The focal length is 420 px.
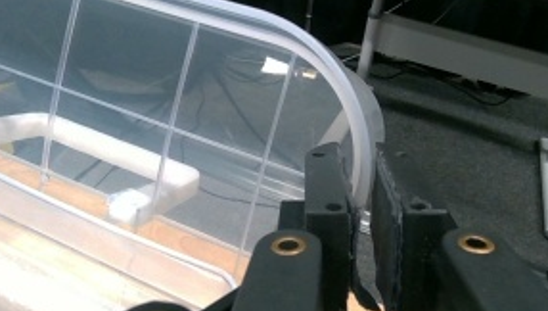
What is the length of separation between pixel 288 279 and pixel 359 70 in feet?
5.030

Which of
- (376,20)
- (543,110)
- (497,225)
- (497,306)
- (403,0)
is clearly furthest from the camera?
(543,110)

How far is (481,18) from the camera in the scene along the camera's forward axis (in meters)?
1.534

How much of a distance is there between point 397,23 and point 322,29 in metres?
0.608

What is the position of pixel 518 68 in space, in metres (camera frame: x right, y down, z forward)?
(0.827, -0.296, 1.318)

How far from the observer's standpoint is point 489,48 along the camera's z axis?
1.324 metres

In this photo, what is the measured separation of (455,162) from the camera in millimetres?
1449

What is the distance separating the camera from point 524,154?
1.492 metres

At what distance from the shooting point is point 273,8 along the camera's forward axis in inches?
78.63

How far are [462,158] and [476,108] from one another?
36.7 cm

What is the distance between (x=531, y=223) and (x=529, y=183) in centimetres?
19.5

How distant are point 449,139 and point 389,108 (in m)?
0.271

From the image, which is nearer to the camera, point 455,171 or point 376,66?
point 455,171

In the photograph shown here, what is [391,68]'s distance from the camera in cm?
190.8

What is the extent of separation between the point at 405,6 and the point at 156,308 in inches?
68.21

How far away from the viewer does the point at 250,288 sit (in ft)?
0.204

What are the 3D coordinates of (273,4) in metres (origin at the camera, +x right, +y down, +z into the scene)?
(0.000, -0.717, 1.982)

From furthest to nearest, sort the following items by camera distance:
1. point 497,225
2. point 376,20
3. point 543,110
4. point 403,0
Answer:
1. point 543,110
2. point 403,0
3. point 376,20
4. point 497,225

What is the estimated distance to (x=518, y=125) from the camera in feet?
5.327

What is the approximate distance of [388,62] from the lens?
193.6cm

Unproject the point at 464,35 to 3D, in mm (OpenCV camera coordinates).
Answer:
(648, -408, 1342)

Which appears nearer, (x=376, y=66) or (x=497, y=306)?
(x=497, y=306)

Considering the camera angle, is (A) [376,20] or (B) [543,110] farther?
(B) [543,110]
